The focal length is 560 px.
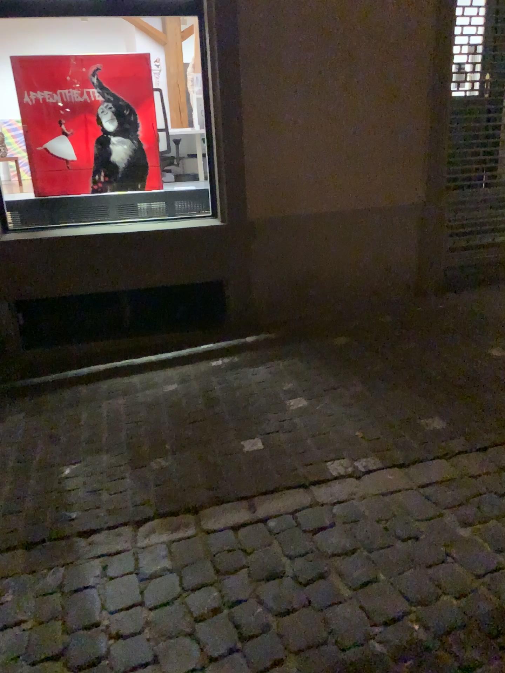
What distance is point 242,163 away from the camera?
12.4 feet

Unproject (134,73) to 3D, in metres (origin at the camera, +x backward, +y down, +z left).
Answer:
(-3.81, -1.74, 0.80)

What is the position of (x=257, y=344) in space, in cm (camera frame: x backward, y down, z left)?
(-388, 11, -4)

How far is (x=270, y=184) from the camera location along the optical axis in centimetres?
388

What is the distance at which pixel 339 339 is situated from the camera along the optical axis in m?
3.81

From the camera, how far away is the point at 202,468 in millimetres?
2580

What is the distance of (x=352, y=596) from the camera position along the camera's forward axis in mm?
1799

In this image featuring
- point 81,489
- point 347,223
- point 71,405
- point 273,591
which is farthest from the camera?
point 347,223

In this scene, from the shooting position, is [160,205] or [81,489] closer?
[81,489]

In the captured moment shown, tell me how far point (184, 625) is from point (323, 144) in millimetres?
3137

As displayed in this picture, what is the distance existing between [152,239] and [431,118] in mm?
2165

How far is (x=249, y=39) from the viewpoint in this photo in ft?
11.7

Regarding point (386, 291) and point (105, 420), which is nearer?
point (105, 420)

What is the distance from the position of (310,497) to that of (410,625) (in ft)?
2.39

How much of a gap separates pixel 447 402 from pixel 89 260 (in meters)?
2.42

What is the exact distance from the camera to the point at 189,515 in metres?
2.29

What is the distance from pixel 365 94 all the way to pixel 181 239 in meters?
1.61

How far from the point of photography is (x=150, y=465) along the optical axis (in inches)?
104

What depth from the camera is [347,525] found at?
2139 mm

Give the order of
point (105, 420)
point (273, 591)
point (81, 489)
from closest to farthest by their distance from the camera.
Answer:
1. point (273, 591)
2. point (81, 489)
3. point (105, 420)

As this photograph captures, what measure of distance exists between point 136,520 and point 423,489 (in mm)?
1187

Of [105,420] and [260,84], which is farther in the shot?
[260,84]

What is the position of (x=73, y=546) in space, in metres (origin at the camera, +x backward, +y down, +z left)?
(-2.19, 0.85, 0.70)
